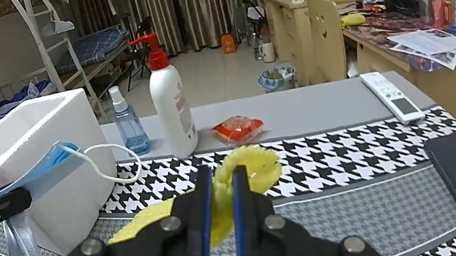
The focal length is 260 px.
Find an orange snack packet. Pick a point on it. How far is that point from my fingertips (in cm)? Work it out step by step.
Where the fingertips would meet: at (222, 177), depth ~ 12.9 cm
Orange snack packet: at (238, 128), depth ~ 41.0 cm
Forward = object depth - fingertip depth = 41.0 - 12.9 = 28.1 cm
Right of the fingertips ~ 2.7 cm
Down from the fingertips ~ 0.0 cm
Total distance = sqrt(forward**2 + right**2 + down**2) = sqrt(28.1**2 + 2.7**2 + 0.0**2) = 28.2 cm
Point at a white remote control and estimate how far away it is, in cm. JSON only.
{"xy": [392, 99], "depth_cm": 38.7}
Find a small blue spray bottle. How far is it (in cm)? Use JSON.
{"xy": [127, 120], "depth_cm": 41.9}
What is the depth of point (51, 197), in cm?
24.4
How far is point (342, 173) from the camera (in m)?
0.304
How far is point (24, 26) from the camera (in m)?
2.474
